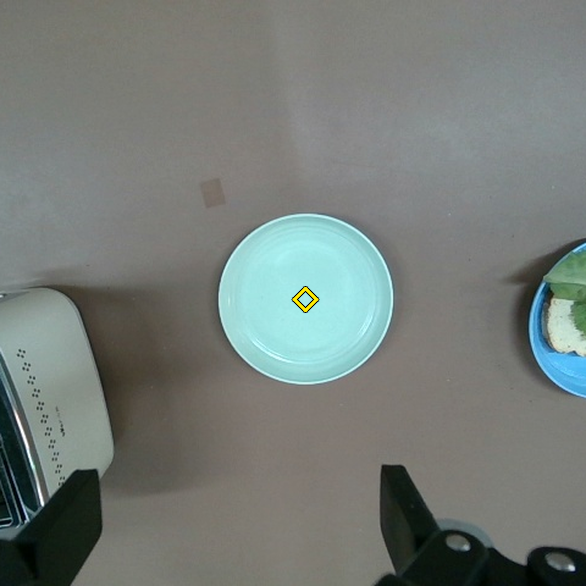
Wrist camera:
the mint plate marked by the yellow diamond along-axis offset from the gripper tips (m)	0.398
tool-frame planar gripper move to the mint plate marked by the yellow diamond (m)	right 0.047, up 0.026
